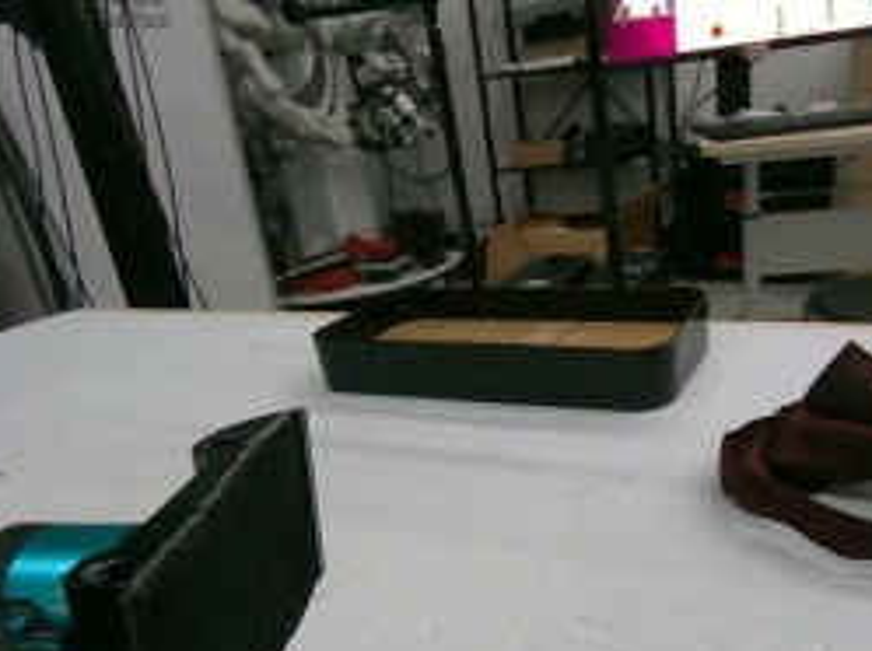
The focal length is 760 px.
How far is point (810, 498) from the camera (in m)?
0.23
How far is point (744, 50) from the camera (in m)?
1.62
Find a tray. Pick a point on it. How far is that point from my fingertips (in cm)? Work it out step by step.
Where the fingertips would meet: at (602, 463), depth ≈ 11.2 cm
Tray: at (516, 362), depth ≈ 35.3 cm
Ahead = object depth − fingertip depth = 35.3 − 11.2 = 24.1 cm
Right of the fingertips ≈ -2.1 cm
Down from the fingertips ≈ -3.3 cm
Total distance = √(ahead² + right² + down²) = √(24.1² + (-2.1)² + (-3.3)²) = 24.4 cm
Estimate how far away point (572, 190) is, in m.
3.30
